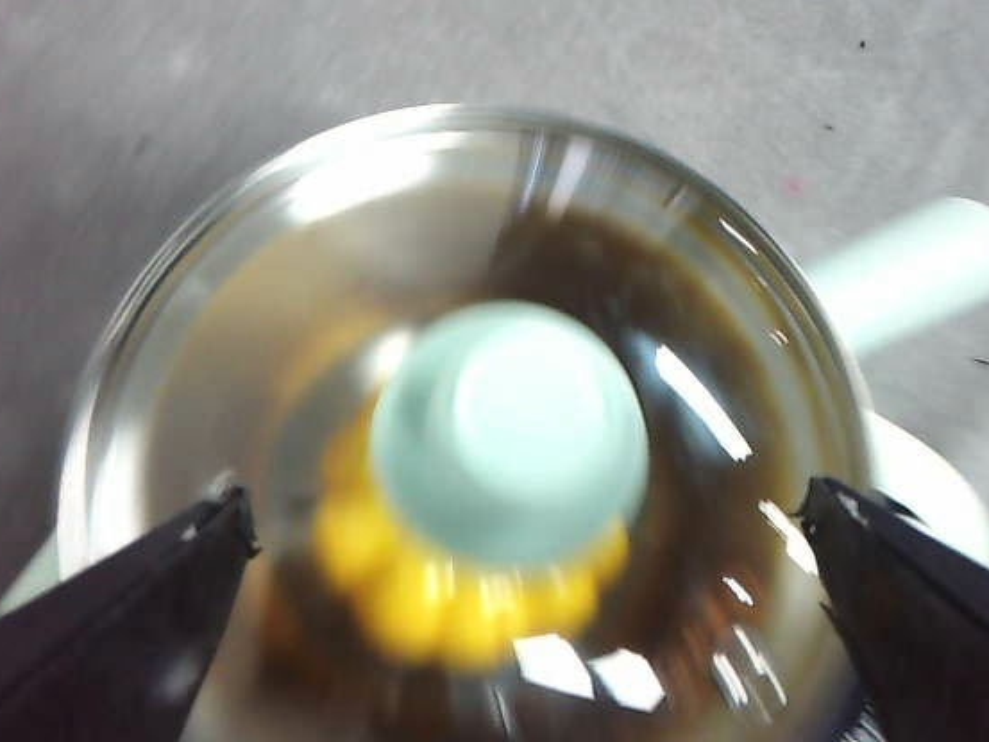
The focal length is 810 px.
Question: Should you shift left or right to be lined up with the lid at column 465, row 422?
Answer: left

Question: Should you shift left or right to be lined up with the pumpkin at column 430, row 583?
Answer: left

Question: How deep is the pumpkin at column 430, row 583 relative to the fingertips, in the gripper's pointing direction?
Answer: about 2.3cm

